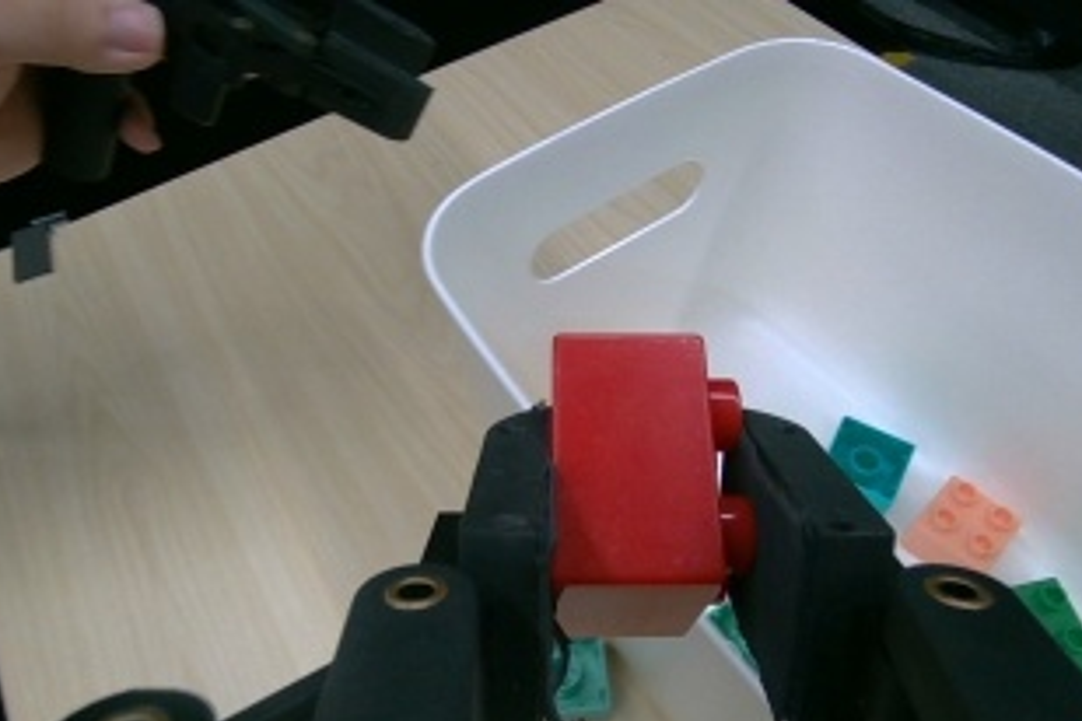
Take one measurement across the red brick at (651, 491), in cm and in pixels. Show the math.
Physical size ≈ 3.9 cm
Opposite edges: (651, 334), (651, 635)
Apparent size = 635 − 334 = 301 px
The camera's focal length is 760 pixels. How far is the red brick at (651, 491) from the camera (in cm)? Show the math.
Depth = focal length × physical size / apparent size = 760 × 3.9 / 301 = 9.8 cm
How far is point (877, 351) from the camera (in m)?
0.341
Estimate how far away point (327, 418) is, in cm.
37.6
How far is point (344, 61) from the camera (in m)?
0.261
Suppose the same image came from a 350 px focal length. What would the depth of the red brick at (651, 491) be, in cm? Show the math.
Depth = focal length × physical size / apparent size = 350 × 3.9 / 301 = 4.5 cm
